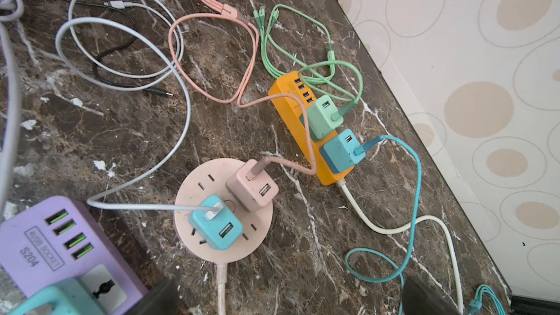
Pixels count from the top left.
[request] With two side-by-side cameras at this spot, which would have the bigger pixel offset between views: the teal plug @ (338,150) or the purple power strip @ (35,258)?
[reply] the purple power strip
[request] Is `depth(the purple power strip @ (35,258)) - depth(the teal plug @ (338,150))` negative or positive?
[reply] negative
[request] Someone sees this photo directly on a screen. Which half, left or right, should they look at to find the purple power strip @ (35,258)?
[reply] left
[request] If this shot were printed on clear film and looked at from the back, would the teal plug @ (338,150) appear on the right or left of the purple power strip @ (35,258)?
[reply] left
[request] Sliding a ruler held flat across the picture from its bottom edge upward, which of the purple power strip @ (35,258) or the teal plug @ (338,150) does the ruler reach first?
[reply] the purple power strip
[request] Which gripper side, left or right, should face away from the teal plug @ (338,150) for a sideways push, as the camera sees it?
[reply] left
